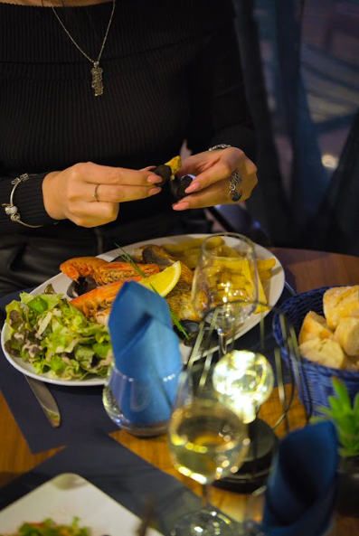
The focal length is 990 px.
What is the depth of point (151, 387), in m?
1.002
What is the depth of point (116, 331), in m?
1.002
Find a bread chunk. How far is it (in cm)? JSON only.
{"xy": [324, 352], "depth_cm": 104.9}
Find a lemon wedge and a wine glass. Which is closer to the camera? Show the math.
Lemon wedge: pixel (164, 279), depth ≈ 127.5 cm
Wine glass: pixel (204, 448), depth ≈ 88.0 cm
Compare the depths: 88.0 < 127.5
Closer: wine glass
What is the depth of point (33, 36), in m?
1.522
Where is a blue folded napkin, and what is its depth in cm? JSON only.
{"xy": [143, 355], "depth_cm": 99.5}
